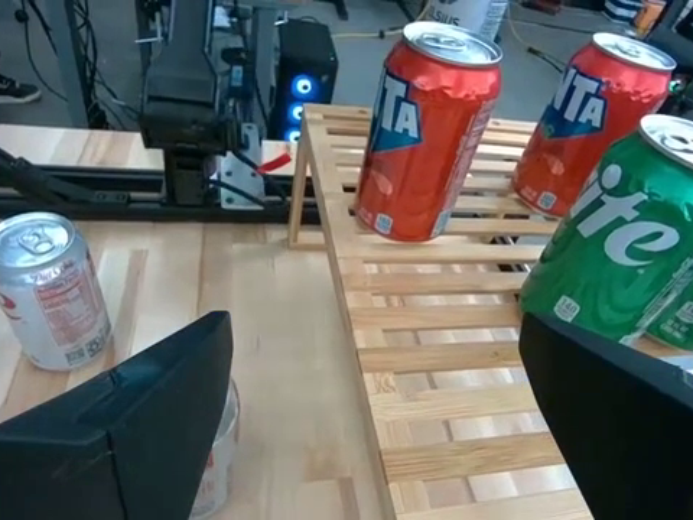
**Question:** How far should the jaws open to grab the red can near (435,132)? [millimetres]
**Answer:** 65 millimetres.

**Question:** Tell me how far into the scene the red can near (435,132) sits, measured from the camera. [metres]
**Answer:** 0.260 metres.

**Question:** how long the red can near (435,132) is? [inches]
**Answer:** 5.2 inches.

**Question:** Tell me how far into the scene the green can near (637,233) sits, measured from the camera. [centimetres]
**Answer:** 20.2 centimetres.

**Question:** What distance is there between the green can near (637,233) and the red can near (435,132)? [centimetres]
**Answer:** 11.3 centimetres.

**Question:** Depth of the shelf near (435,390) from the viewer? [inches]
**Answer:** 9.3 inches.

